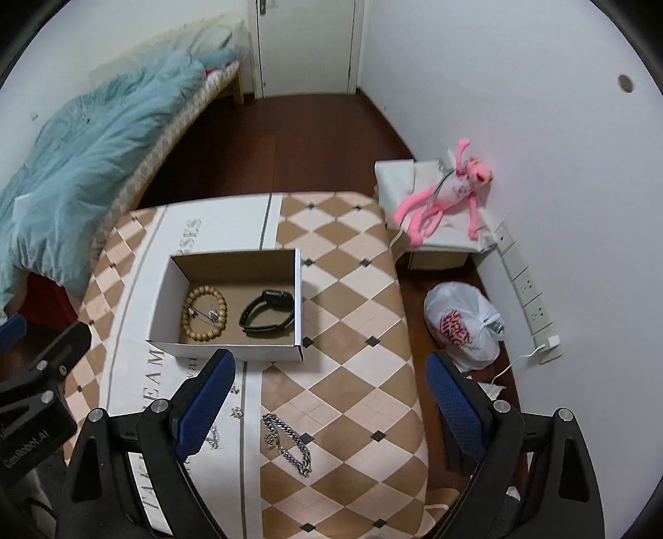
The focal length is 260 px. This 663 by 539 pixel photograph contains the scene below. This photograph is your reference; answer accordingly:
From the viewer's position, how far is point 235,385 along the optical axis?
28.1 centimetres

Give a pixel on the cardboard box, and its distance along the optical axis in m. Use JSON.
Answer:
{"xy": [166, 290], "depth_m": 0.280}

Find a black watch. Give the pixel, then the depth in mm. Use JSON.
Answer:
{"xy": [267, 311], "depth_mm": 332}

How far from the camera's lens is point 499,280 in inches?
27.81

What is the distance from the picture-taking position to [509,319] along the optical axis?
0.661m

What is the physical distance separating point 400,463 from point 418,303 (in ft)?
2.157

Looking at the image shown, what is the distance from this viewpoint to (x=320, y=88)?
1.877 metres

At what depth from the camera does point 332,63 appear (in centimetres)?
164.3

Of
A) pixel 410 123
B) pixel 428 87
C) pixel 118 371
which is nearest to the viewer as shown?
pixel 118 371

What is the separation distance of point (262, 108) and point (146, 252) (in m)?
1.945

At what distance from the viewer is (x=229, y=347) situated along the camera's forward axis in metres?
0.241

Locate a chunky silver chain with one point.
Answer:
[288,442]

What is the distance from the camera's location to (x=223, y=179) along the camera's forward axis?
3.899 feet

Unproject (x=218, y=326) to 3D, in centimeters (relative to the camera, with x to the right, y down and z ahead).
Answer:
(-14.6, 6.0, 31.2)

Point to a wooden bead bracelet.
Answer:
(204, 313)

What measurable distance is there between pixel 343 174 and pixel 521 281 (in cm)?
97.0

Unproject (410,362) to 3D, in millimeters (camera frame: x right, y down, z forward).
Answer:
(104, 104, 306)

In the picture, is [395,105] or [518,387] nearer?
[518,387]

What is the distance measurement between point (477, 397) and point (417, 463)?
25.3cm

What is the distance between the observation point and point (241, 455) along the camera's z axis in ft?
0.774

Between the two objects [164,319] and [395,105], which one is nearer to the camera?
[164,319]
